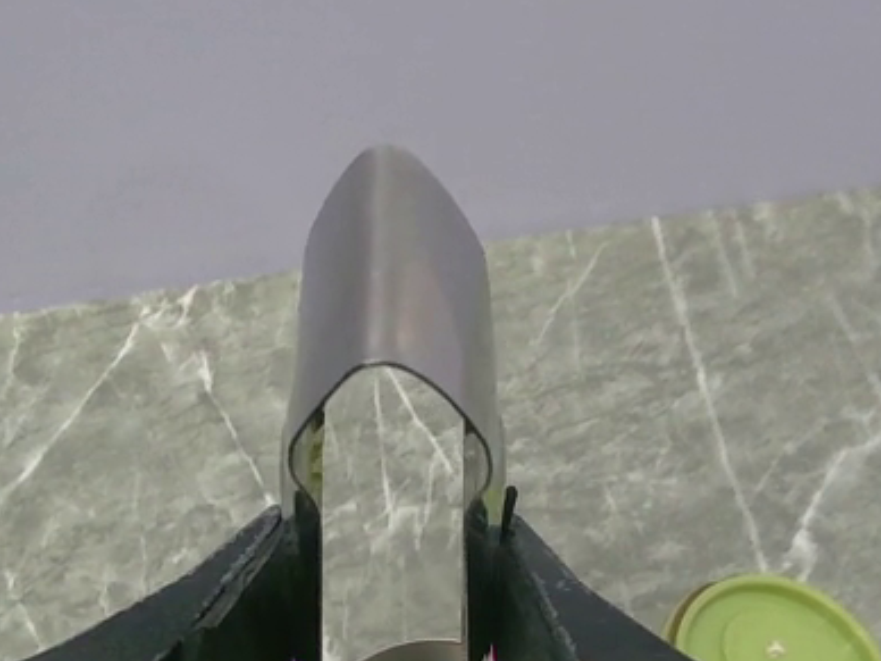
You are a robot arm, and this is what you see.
distance left right from fingers to the green lid at 764,632? Measure in m. right: 0.168m
tcp to the green lid at 764,632 along the approach axis, how far
Measure in m. about 0.118m
